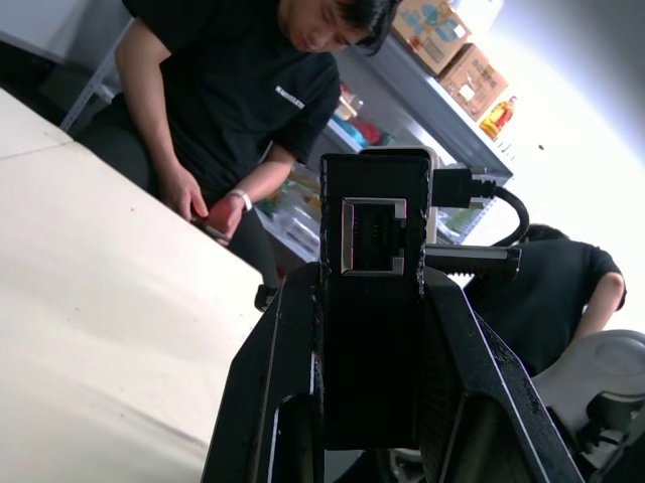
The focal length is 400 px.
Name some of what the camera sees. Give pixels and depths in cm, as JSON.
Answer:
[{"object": "small black box", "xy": [373, 302], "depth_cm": 8.1}]

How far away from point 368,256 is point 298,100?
99.0 cm

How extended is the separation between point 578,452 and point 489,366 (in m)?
0.309

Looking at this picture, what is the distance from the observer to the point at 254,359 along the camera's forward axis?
0.221 ft

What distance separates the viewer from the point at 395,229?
0.083m

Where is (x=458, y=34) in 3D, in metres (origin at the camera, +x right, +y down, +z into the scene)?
(0.484, -0.750, 1.408)

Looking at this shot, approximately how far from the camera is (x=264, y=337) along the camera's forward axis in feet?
0.240

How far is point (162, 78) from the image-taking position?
2.845 ft

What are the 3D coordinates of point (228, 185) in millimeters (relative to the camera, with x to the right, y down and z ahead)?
(-246, -151, 1037)

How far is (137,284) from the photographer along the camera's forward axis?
41.3cm

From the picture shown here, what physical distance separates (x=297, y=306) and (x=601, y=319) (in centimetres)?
138.9

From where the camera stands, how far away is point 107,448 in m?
0.239

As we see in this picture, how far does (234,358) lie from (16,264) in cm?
33.5

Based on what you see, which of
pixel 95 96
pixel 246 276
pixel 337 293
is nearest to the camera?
pixel 337 293

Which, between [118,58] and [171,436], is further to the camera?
[118,58]

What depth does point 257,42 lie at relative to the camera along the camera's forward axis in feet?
2.918

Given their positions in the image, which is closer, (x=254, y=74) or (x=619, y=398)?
(x=619, y=398)

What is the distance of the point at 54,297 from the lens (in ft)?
1.024
